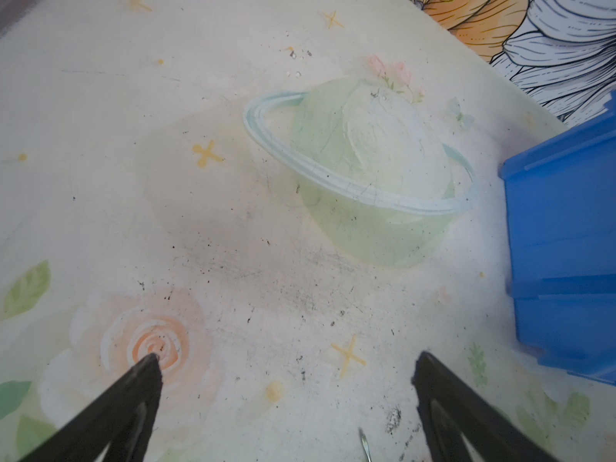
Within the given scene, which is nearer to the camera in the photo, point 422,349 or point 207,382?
point 207,382

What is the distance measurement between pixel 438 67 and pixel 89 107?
38.7 centimetres

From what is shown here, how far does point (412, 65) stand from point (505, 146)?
163mm

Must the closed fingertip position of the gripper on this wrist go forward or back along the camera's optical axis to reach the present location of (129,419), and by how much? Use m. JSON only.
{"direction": "back", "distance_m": 0.021}

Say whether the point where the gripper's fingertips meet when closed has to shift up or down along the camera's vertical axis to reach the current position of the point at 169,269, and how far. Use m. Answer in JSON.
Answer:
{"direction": "up", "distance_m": 0.024}

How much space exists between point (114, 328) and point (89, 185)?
8.9cm

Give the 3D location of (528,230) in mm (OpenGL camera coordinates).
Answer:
(237, 1, -300)

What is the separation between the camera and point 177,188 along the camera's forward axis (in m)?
0.18

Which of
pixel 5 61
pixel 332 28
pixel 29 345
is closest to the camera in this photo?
pixel 29 345

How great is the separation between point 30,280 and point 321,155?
221 millimetres

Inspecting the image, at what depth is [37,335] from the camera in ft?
0.45

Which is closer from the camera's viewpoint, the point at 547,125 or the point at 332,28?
the point at 332,28

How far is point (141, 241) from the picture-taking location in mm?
168

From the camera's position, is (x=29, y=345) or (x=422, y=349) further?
(x=422, y=349)

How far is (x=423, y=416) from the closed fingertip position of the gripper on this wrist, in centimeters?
5.1

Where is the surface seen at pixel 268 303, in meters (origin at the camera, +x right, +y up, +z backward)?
(-0.031, -0.050, -0.193)

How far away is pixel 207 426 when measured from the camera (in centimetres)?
16.2

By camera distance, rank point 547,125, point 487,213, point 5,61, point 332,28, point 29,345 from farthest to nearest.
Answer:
1. point 547,125
2. point 487,213
3. point 332,28
4. point 5,61
5. point 29,345

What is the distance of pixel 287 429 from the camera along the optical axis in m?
0.18

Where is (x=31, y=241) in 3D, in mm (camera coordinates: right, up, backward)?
(-166, -6, -144)

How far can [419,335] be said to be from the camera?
0.24 m

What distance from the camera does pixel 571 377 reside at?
0.31 m

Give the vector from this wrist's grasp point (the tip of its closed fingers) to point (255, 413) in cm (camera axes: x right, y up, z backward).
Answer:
(-2.8, -6.5, -7.9)

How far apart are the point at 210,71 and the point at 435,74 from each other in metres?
0.28

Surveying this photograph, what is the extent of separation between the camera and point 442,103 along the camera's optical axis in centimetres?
33.3

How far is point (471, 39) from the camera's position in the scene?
400 millimetres

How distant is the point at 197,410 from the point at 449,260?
25.3cm
